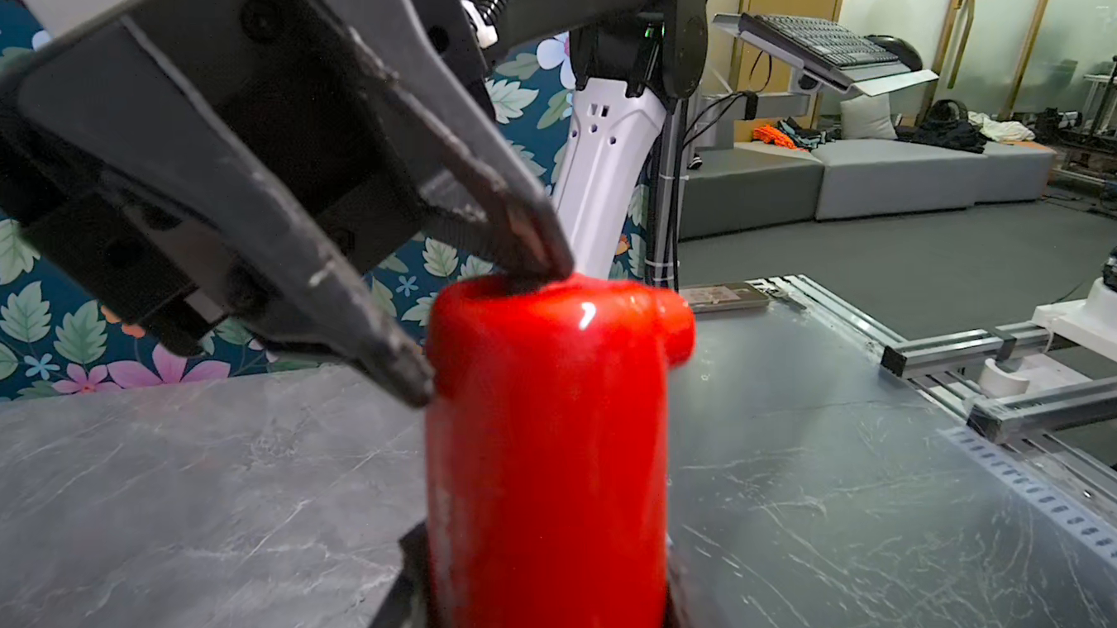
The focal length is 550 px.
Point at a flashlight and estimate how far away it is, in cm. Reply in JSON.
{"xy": [548, 490], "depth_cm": 6.6}
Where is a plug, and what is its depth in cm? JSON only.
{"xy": [676, 320], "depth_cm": 7.9}
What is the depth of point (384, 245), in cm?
13.5
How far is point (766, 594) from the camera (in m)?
0.424
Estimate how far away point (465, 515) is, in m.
0.069
